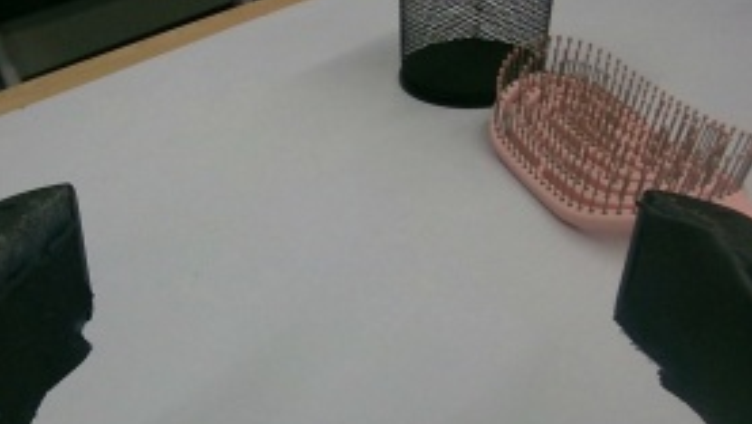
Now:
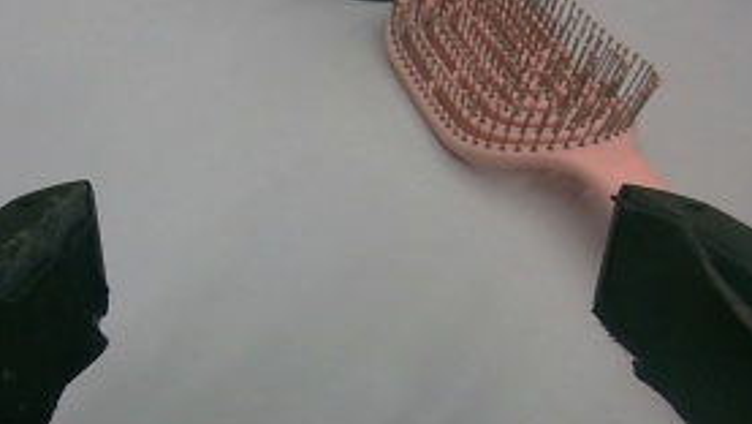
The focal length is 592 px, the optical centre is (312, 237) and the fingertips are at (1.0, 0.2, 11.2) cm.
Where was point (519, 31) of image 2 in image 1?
[614, 116]
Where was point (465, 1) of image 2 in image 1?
[560, 98]
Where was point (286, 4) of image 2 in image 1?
[392, 116]
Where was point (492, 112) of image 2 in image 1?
[602, 184]
